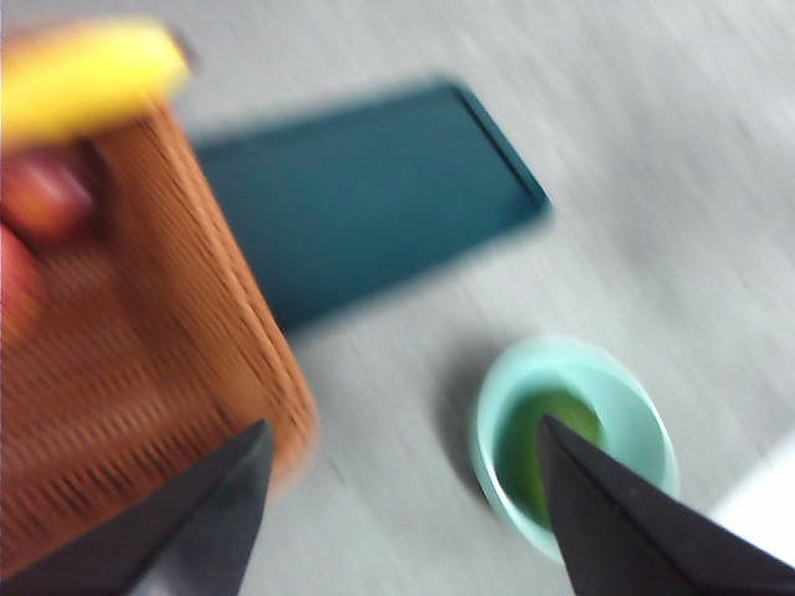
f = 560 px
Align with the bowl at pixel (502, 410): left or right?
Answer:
right
